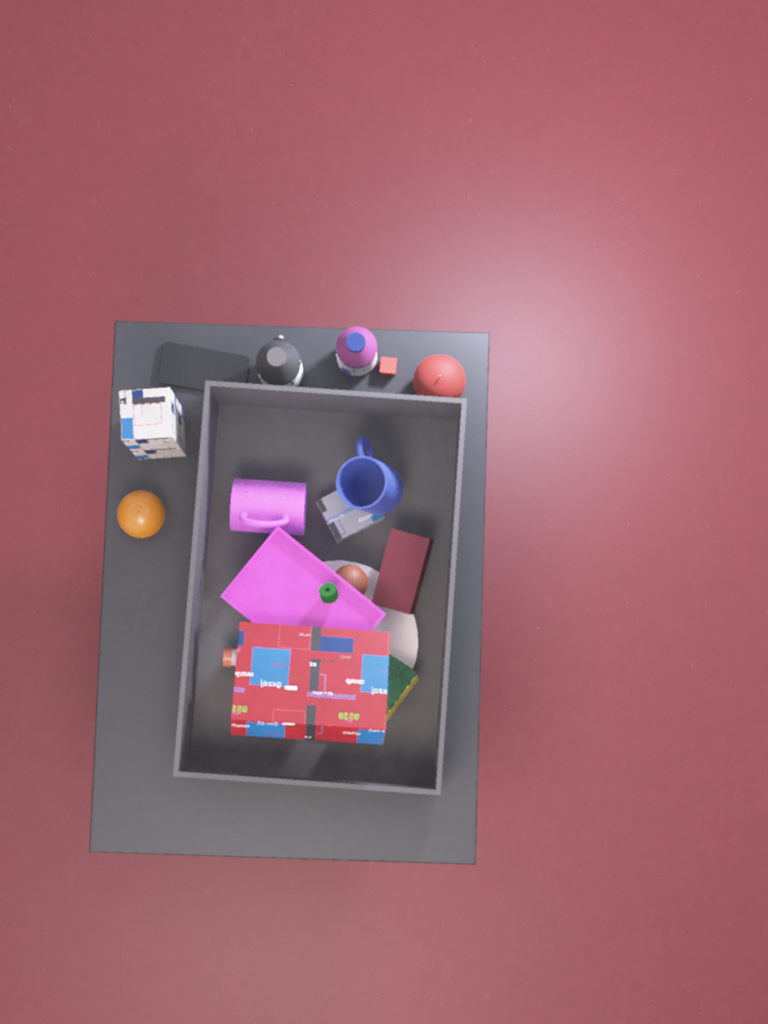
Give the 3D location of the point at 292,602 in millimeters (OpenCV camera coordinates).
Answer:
(-140, 139, 3019)

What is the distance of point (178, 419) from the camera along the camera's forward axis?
306.9cm

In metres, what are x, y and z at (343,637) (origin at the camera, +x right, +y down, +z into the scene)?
(-0.061, 0.190, 2.980)

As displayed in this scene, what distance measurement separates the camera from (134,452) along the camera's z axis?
308.3cm

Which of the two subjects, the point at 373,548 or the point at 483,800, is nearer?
the point at 373,548

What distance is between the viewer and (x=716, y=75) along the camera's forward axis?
3888mm

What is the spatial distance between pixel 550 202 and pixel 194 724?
135.7 centimetres

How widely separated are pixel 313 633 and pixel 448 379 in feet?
1.51

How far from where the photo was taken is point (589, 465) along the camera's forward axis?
379.9cm

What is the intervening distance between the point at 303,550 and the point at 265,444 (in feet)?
0.74

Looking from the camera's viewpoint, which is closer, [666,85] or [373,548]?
[373,548]

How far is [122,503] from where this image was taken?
3.10 metres

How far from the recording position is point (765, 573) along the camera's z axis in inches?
148.66

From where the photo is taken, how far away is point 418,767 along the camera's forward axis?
10.175ft

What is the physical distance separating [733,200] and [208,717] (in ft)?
5.04

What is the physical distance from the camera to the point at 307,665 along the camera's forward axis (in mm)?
2952
